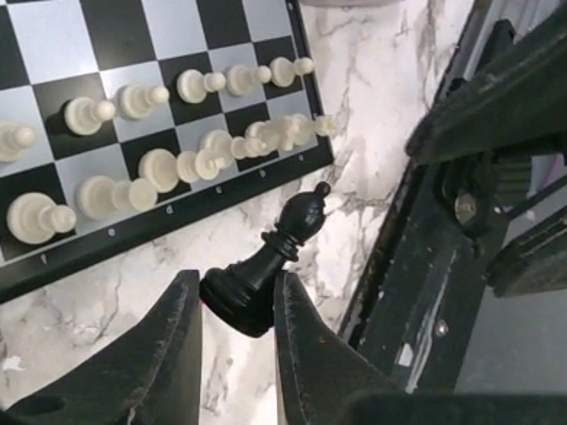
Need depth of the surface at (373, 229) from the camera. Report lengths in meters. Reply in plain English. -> The distance from the camera to the surface at (373, 229) is 0.431 m.
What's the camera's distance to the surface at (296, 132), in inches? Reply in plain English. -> The range from the camera to the surface at (296, 132) is 12.5 in.
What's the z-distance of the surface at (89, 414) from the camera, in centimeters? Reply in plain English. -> From where the picture was taken, the surface at (89, 414) is about 6.9 cm away.
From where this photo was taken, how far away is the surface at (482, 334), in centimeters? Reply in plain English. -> Measured from the camera, the surface at (482, 334) is 53.0 cm away.
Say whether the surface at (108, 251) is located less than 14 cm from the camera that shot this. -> Nope.
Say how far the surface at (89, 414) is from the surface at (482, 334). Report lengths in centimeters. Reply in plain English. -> Going straight from the surface at (89, 414) to the surface at (482, 334) covers 50.4 cm.
